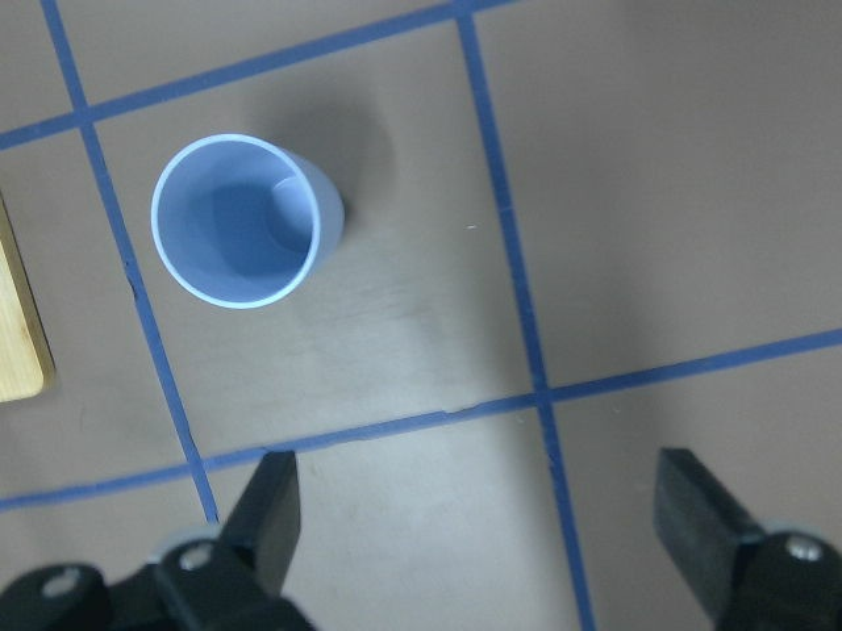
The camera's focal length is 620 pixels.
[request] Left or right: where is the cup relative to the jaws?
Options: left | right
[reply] left
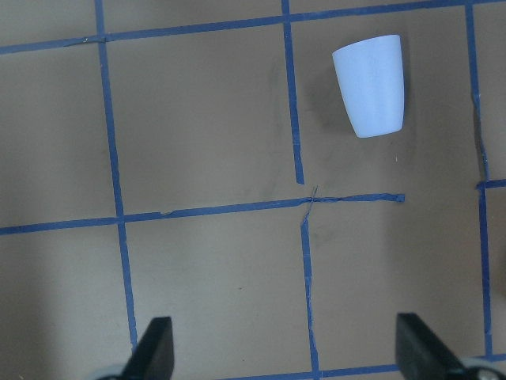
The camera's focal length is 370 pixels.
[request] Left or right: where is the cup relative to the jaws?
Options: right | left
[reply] right
